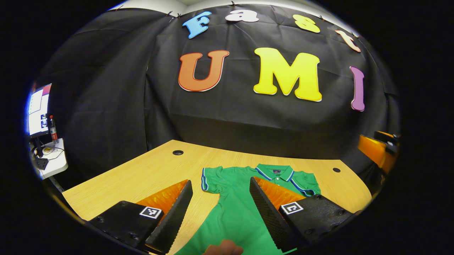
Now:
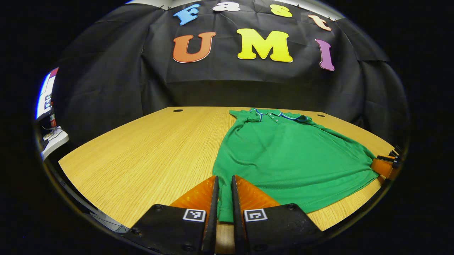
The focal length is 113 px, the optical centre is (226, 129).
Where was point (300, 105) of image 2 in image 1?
[319, 154]
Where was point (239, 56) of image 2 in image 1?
[255, 89]
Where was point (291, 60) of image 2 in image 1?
[319, 98]
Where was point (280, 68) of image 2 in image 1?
[304, 110]
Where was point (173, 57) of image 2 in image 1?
[178, 81]
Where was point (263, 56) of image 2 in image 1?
[286, 92]
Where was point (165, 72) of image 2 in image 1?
[169, 101]
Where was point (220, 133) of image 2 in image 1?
[204, 213]
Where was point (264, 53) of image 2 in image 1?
[287, 87]
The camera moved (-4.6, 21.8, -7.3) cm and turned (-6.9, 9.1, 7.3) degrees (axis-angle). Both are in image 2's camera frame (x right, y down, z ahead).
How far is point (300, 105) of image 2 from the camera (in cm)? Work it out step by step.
Same point in image 1: (319, 154)
Lens distortion: too large to triangulate
Estimated depth ≈ 61.9 cm
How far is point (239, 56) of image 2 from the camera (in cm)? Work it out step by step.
Same point in image 1: (255, 89)
Lens distortion: too large to triangulate
Estimated depth ≈ 54.5 cm
